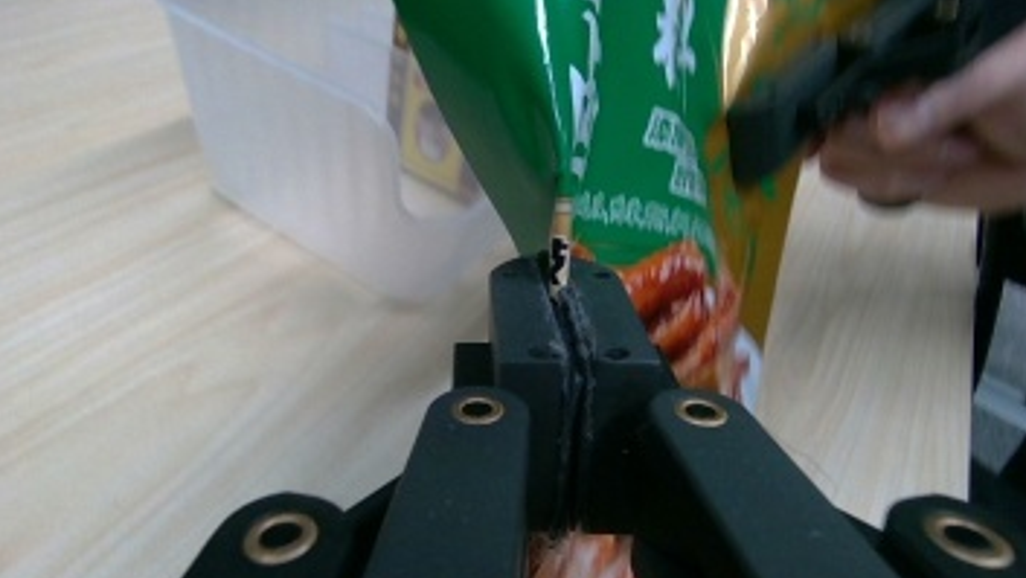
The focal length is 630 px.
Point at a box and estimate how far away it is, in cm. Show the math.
Location: (283, 15)
Edge pixels: (212, 178), (393, 93)
Size in the image = sqrt((393 - 212)**2 + (178 - 93)**2) = 200 px
Actual size ~ 9.4 cm
Depth = focal length * actual size / size in the image = 630 * 9.4 / 200 = 29.6 cm
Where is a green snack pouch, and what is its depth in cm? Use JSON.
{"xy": [594, 30], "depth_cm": 10.8}
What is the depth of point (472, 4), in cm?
9.8
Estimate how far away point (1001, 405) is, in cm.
123.2
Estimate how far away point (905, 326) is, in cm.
31.1
